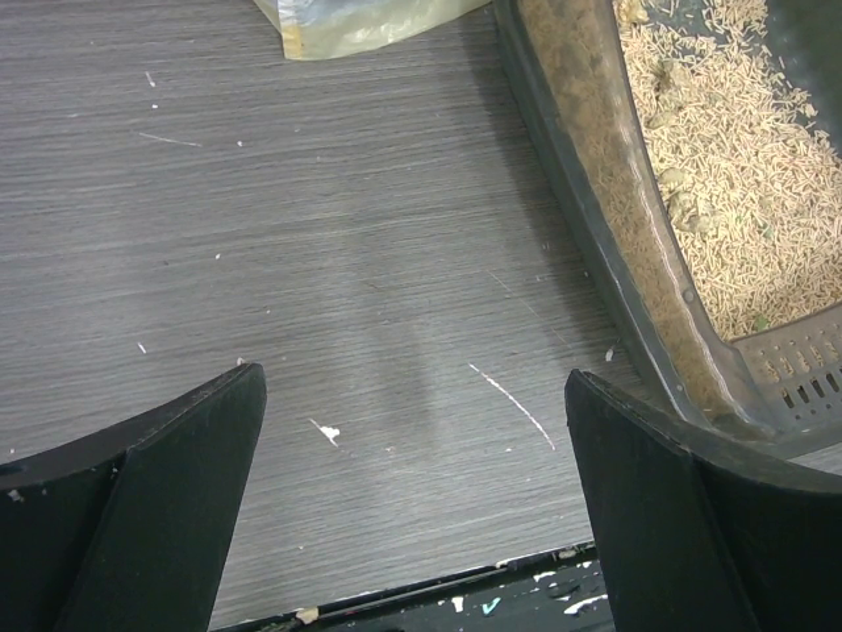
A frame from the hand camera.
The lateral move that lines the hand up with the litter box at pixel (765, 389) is 18.4 cm right.
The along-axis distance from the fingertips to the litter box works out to 6.2 cm.
